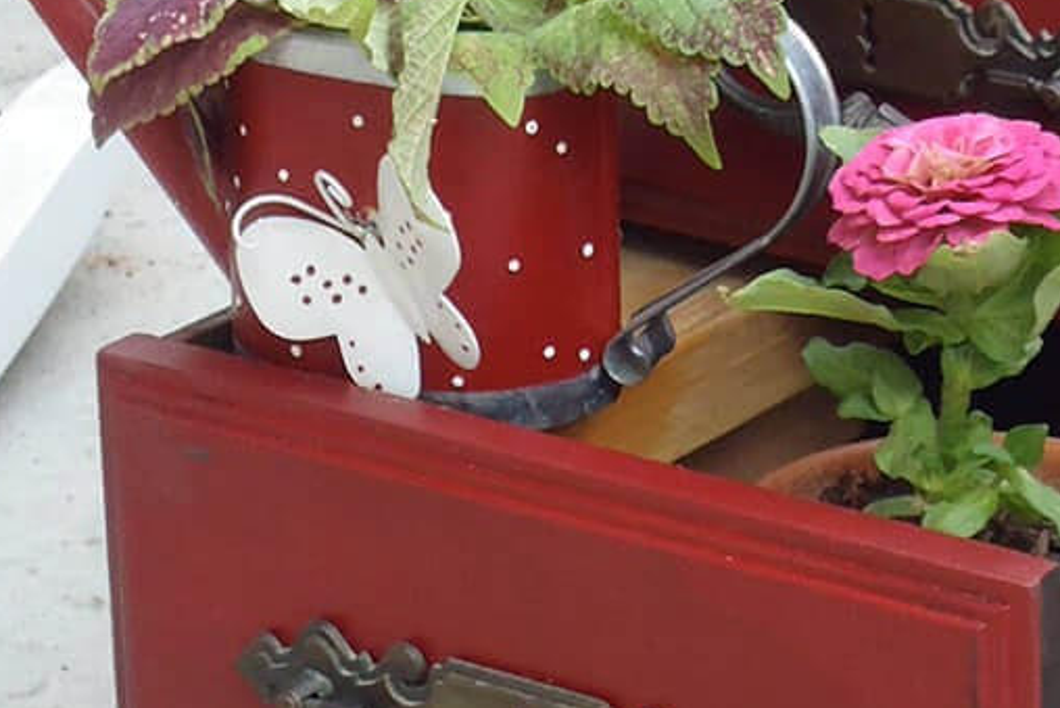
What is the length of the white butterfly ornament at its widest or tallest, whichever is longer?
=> The longest visible dimension of the white butterfly ornament is 7 centimeters.
